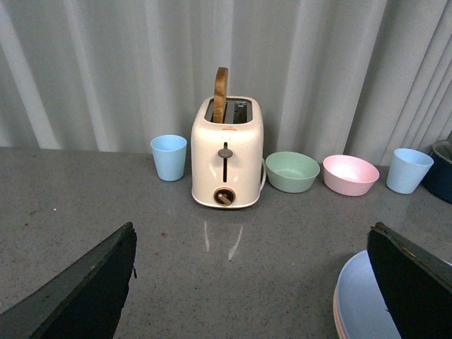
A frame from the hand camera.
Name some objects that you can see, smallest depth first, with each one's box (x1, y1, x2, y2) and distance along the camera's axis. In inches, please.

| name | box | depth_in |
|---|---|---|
| cream toaster | [191, 93, 266, 208] | 19.0 |
| bread slice | [213, 67, 228, 124] | 20.3 |
| blue cup | [150, 135, 187, 182] | 23.2 |
| blue cup | [386, 148, 434, 194] | 23.3 |
| dark blue pot | [422, 141, 452, 203] | 24.2 |
| gray curtain | [0, 0, 452, 165] | 25.5 |
| pink bowl | [323, 155, 379, 196] | 26.7 |
| green bowl | [266, 151, 320, 193] | 27.3 |

